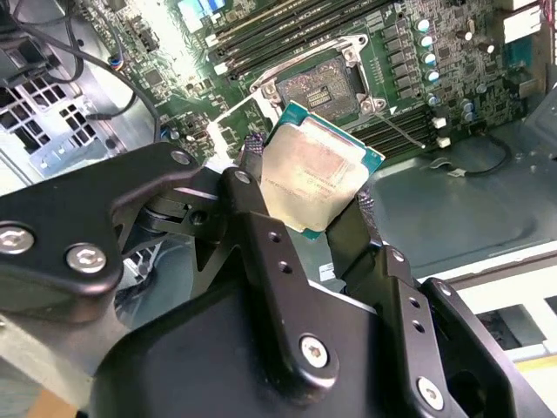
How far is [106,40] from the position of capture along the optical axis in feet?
0.905

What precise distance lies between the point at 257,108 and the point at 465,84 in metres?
0.177

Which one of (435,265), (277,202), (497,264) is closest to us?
(277,202)

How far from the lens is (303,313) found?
6.9 centimetres

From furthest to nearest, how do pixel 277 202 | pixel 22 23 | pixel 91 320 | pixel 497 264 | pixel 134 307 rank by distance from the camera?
pixel 134 307 → pixel 22 23 → pixel 497 264 → pixel 277 202 → pixel 91 320

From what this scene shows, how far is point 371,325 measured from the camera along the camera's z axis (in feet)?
0.287

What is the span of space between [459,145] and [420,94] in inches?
2.48

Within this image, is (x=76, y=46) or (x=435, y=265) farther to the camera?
(x=76, y=46)

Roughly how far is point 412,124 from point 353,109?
0.183ft

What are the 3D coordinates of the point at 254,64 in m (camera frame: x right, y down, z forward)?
(-0.018, -0.116, 0.280)

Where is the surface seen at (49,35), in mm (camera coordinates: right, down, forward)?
(-179, -135, 268)

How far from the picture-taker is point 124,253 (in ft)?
0.303

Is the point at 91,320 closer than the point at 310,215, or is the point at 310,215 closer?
the point at 91,320

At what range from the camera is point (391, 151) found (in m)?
0.324

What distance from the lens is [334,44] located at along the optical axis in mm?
271

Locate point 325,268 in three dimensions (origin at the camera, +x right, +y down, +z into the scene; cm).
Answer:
(3.8, 4.7, 26.7)

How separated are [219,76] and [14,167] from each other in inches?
6.72

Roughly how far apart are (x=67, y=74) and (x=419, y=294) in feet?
1.118

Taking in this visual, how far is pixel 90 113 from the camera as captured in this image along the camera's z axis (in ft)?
1.055

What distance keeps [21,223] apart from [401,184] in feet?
0.978

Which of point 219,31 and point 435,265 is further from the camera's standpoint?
point 219,31

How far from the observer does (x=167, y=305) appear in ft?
1.022

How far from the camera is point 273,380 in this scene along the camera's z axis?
60mm
